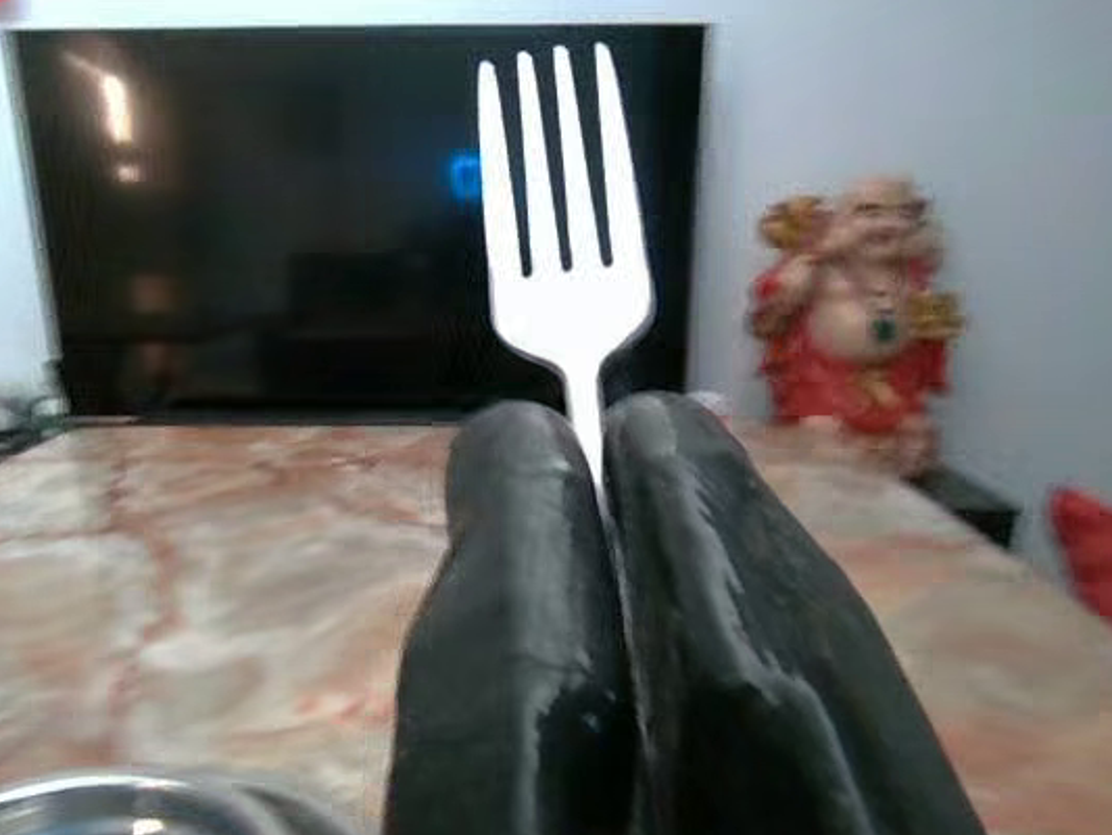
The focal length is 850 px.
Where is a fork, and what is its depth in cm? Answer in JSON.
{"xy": [562, 316], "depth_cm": 11.4}
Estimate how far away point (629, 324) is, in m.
0.111
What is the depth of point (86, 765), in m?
0.380
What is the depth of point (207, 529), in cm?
66.9
